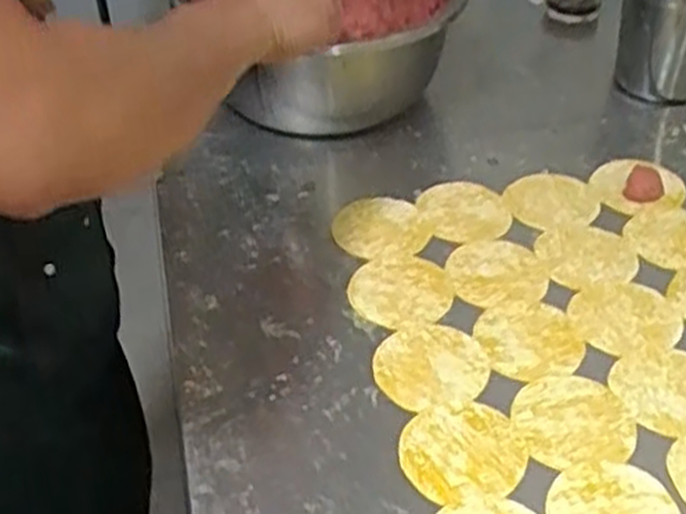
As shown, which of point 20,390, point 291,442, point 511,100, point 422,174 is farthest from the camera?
point 511,100

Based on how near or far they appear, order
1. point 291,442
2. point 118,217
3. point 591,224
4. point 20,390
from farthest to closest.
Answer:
point 118,217
point 591,224
point 20,390
point 291,442

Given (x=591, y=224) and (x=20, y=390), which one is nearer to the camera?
(x=20, y=390)

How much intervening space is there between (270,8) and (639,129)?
1.633 feet

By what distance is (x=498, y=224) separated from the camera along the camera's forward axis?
0.766 metres

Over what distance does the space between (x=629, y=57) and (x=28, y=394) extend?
2.146 ft

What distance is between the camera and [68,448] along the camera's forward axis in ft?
2.486

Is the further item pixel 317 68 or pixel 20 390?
pixel 317 68

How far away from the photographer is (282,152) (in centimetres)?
85.7

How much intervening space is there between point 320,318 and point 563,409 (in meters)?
0.190

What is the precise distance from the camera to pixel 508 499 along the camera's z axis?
567 millimetres

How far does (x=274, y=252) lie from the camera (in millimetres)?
749

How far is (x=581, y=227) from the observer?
76.0 centimetres

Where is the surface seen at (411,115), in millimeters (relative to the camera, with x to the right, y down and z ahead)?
(68, -140, 890)

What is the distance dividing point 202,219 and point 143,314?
0.655 meters

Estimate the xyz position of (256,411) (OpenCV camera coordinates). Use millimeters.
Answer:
(-60, 107, 631)

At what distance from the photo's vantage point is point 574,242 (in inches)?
29.42

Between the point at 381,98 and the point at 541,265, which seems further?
the point at 381,98

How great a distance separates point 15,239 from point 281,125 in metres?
0.283

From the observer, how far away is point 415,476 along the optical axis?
0.584 m

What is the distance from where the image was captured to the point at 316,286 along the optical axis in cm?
70.8

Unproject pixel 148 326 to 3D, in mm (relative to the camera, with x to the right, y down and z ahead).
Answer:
(-307, 110, 1438)

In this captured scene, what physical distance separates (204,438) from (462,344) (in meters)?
0.197
